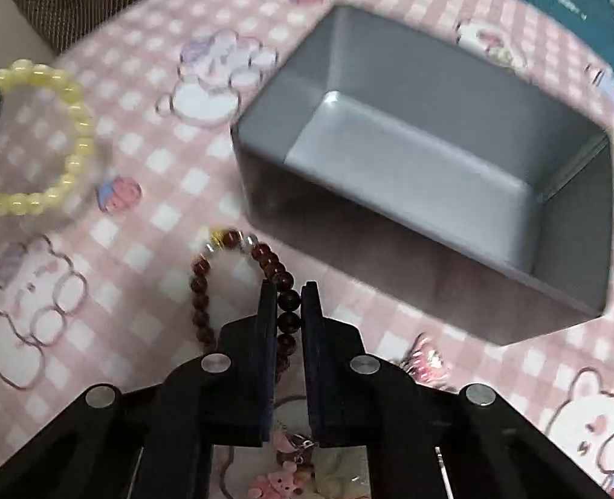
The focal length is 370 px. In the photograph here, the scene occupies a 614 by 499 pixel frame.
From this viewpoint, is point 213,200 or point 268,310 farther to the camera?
point 213,200

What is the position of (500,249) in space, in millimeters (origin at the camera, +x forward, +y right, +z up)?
(179, 102, -3)

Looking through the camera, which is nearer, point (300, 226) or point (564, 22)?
point (300, 226)

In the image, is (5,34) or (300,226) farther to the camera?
(5,34)

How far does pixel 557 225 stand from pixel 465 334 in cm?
6.9

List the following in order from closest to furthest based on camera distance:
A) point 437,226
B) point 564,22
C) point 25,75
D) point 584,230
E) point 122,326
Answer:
point 25,75
point 584,230
point 122,326
point 437,226
point 564,22

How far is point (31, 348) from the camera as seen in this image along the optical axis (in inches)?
5.88

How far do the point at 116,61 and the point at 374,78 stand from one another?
181 millimetres

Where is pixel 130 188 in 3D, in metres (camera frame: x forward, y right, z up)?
(0.183, -0.095, 0.031)

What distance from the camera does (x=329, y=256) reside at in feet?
0.541

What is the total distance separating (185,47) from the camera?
0.221 meters

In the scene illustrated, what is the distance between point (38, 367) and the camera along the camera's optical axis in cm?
14.7

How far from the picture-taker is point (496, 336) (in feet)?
0.508

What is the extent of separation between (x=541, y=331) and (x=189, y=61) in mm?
252

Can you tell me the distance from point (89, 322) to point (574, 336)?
0.252 meters

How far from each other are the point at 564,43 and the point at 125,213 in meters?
0.389

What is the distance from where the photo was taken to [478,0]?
0.855 feet

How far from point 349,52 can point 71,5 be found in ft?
2.461

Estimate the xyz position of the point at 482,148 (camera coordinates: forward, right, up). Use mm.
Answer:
(186, 98, 53)

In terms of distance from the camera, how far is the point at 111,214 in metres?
0.177

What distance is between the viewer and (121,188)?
182mm

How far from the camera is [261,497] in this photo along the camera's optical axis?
13.7 cm

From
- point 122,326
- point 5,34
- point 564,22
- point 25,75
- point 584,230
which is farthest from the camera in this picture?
point 564,22
